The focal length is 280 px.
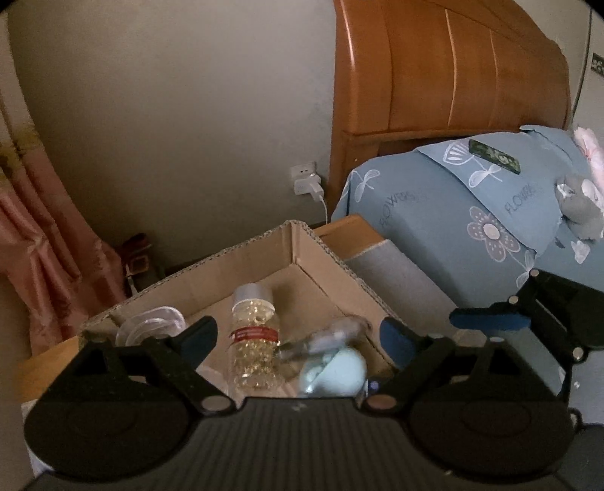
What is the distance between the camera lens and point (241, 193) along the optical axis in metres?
0.85

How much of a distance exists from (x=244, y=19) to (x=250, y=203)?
0.56 metres

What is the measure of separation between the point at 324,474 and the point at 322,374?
0.18m

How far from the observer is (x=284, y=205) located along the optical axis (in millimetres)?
947

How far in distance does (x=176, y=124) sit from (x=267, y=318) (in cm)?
60.9

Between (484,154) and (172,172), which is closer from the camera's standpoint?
(484,154)

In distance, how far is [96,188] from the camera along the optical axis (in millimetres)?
610

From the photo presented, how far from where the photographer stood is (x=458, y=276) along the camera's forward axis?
45.6cm

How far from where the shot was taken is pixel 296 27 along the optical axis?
551 mm

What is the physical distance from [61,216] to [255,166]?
1.827ft

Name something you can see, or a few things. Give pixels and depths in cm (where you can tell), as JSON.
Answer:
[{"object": "open cardboard box", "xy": [261, 261], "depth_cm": 29.3}, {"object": "pink curtain", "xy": [34, 227]}, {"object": "charger", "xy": [308, 181], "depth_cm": 88.5}, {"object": "wooden headboard", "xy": [453, 68], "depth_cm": 59.7}]

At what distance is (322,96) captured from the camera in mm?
725

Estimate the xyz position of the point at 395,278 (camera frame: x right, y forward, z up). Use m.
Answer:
(0.115, 0.326, -0.030)

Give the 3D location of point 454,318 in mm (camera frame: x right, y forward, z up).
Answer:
(105, 168, -44)

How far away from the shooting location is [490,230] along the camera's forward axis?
52.6cm

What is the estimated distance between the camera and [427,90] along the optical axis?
0.61 metres

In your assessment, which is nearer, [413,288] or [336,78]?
[413,288]

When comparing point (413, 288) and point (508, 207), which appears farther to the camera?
point (508, 207)
